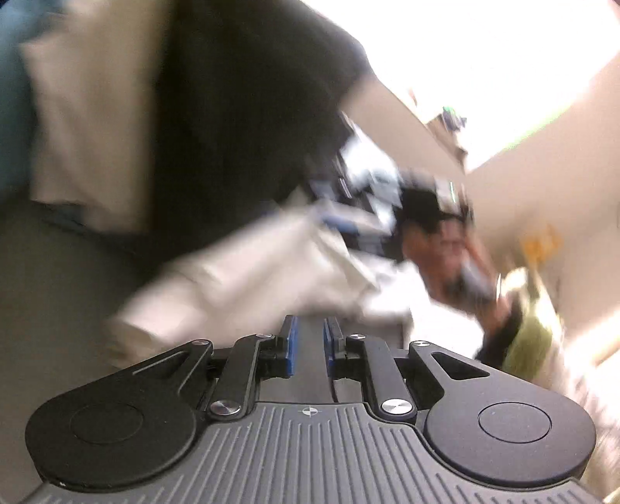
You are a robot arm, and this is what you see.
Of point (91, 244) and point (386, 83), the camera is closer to point (91, 244).
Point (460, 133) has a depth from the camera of 1.439 meters.
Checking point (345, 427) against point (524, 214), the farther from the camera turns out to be point (524, 214).
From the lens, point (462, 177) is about 1.405 meters away.
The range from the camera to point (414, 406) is 0.062 meters.
